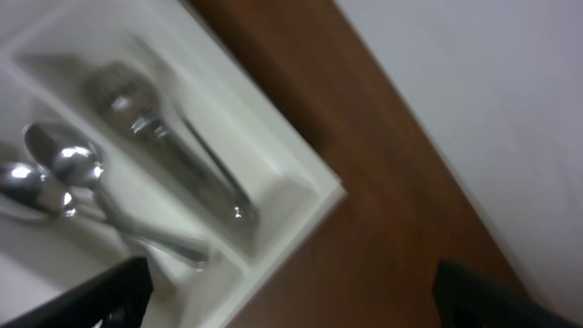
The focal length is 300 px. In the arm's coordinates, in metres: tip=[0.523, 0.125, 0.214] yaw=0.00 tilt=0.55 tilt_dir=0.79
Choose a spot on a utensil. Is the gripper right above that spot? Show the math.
Utensil: at (120, 92)
Going straight down, the gripper lands at: (204, 188)
Offset right in the image: about -0.071 m
Offset up in the image: about 0.088 m
Image right, in the arm's axes = (cos(yaw), sin(yaw)) = (cos(0.00), sin(0.00)) = (1.000, 0.000)
Image up, in the arm's axes = (-sin(yaw), cos(yaw)) = (0.000, 1.000)
Move = offset right * image right + offset up * image up = -0.071 * (1.000, 0.000) + 0.088 * (0.000, 1.000) = (-0.071, 0.088) m
Goal = tip + move = (0.523, 0.125) + (-0.071, 0.088) = (0.452, 0.213) m
Length of the move = sqrt((-0.071)^2 + 0.088^2) = 0.113 m
Lined up (within 0.02 m)? 0.113 >= 0.02, so no
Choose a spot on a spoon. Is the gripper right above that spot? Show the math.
Spoon: at (61, 149)
Going straight down, the gripper lands at: (204, 188)
Offset right in the image: about -0.116 m
Offset up in the image: about 0.037 m
Image right, in the arm's axes = (cos(yaw), sin(yaw)) = (cos(0.00), sin(0.00)) = (1.000, 0.000)
Image up, in the arm's axes = (-sin(yaw), cos(yaw)) = (0.000, 1.000)
Move = offset right * image right + offset up * image up = -0.116 * (1.000, 0.000) + 0.037 * (0.000, 1.000) = (-0.116, 0.037) m
Goal = tip + move = (0.523, 0.125) + (-0.116, 0.037) = (0.407, 0.162) m
Length of the move = sqrt((-0.116)^2 + 0.037^2) = 0.122 m
Lined up (within 0.02 m)? 0.122 >= 0.02, so no
